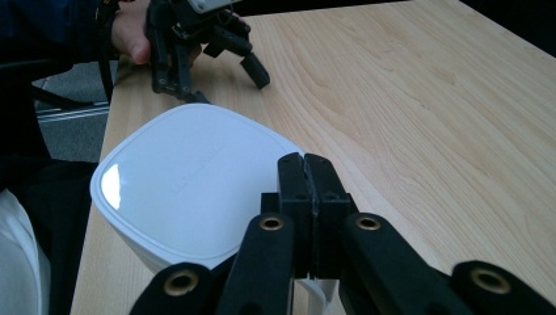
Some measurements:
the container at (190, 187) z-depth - 11.0cm
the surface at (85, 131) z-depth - 113.8cm
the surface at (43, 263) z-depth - 23.9cm
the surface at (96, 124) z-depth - 116.7cm
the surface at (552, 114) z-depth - 32.9cm
